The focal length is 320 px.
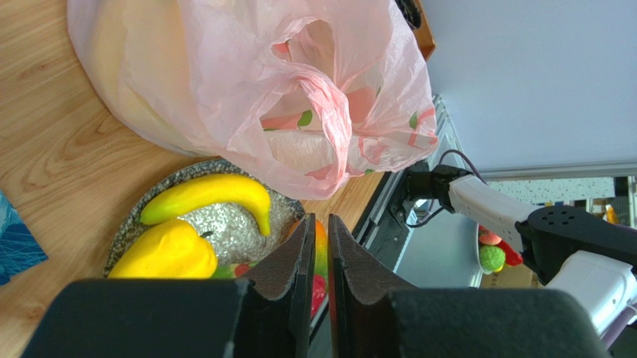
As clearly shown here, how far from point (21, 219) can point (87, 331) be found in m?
0.33

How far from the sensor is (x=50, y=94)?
0.29m

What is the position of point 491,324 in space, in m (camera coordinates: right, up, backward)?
(0.016, -0.014, -0.031)

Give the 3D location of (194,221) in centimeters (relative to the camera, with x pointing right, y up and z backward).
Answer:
(-14.9, -4.5, -37.4)

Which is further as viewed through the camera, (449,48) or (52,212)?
(449,48)

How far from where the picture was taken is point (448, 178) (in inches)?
24.63

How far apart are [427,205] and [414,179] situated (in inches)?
4.34

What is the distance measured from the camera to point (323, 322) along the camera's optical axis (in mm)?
530

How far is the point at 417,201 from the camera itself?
0.76 m

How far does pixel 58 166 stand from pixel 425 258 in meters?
0.73

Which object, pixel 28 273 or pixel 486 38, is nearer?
pixel 28 273

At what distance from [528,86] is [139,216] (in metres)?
0.85

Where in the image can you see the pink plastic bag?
(299, 97)

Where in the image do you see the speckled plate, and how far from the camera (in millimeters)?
(225,224), 402 millimeters

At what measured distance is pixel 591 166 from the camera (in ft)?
2.72

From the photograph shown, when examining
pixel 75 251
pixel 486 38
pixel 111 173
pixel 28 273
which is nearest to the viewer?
pixel 28 273

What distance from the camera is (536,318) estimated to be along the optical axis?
0.03 m

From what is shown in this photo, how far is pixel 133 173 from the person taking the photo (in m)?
0.34

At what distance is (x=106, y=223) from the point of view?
31.8 cm

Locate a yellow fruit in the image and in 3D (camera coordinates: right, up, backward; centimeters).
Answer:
(168,253), at (-13.9, -6.5, -28.9)
